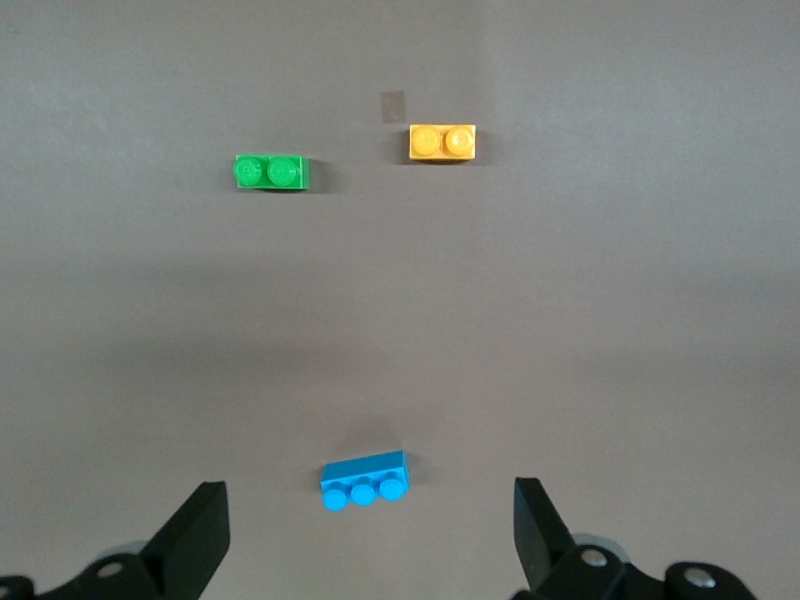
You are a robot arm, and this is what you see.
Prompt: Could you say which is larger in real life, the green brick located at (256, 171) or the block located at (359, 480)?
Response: block

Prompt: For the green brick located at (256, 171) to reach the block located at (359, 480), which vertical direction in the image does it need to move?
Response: down

